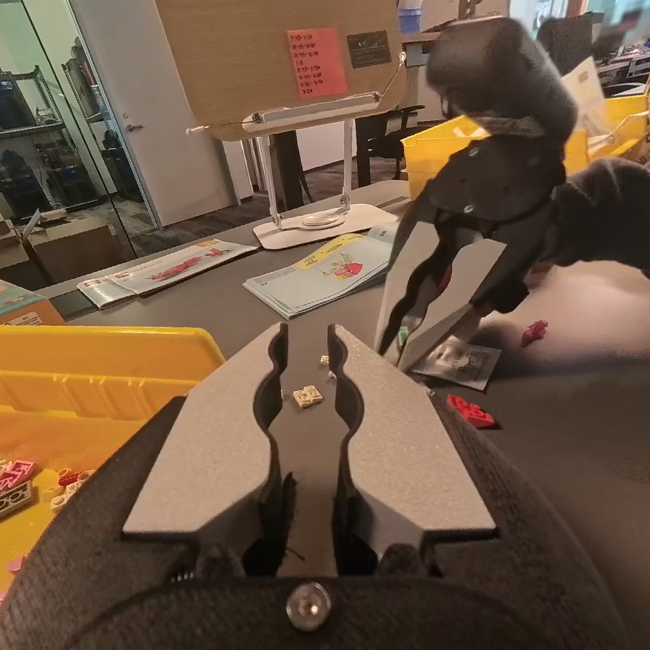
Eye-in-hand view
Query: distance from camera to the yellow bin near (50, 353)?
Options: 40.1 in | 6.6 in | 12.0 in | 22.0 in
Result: 6.6 in
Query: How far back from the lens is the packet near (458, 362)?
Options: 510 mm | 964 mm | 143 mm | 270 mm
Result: 270 mm
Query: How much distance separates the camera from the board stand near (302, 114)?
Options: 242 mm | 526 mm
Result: 526 mm
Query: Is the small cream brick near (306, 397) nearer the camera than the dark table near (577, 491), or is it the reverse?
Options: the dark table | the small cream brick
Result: the dark table
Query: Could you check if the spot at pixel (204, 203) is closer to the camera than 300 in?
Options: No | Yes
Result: Yes
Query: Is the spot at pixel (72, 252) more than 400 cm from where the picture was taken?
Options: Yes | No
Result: No
